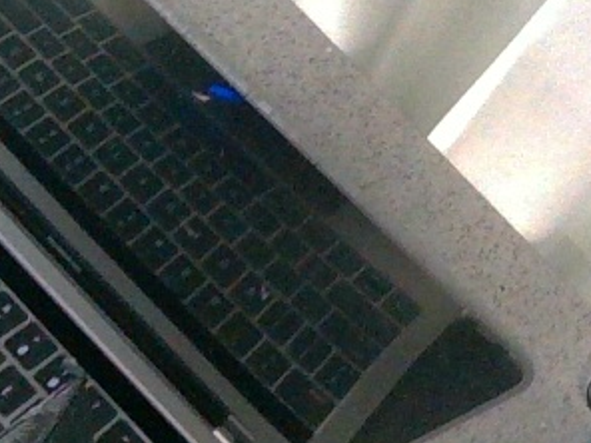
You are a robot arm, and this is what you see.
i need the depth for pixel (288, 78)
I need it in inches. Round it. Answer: 19
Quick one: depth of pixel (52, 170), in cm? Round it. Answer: 32
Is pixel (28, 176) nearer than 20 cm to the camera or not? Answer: No.
